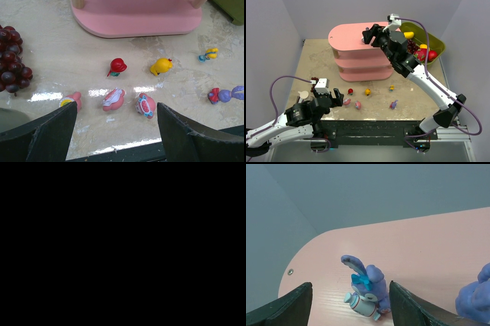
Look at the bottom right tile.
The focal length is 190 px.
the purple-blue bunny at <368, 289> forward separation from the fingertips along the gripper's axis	8 mm
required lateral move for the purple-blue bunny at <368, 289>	right
